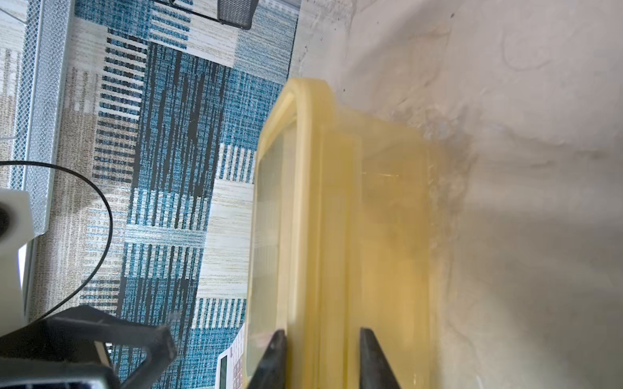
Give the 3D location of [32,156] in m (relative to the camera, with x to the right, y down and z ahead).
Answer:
(-0.441, -0.056, 0.443)

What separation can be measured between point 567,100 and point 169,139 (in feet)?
1.89

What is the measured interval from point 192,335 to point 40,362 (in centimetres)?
57.3

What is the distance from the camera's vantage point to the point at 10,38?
0.44 metres

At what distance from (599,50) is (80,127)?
2.109 ft

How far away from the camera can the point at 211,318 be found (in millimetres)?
626

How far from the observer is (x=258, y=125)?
580 mm

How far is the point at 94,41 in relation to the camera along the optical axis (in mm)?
469

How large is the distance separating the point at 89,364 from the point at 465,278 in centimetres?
16.7

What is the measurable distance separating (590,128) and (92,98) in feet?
2.08

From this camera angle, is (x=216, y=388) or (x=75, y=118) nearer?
(x=75, y=118)

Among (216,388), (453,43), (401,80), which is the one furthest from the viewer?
(216,388)

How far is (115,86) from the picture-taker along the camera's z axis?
490mm

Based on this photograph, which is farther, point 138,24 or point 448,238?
point 138,24

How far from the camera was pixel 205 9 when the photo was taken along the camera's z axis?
511mm

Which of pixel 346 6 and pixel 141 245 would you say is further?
pixel 141 245

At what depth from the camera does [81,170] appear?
49.7 cm

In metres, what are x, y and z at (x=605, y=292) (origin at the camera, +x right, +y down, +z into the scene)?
(0.086, 0.027, 0.075)

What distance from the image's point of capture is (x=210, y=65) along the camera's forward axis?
0.53m

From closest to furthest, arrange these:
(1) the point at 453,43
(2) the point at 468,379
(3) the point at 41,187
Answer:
(2) the point at 468,379 < (1) the point at 453,43 < (3) the point at 41,187

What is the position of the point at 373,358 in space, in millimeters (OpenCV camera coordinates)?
(17, 40, 71)

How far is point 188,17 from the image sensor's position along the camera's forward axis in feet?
1.66

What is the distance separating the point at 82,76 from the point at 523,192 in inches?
24.80
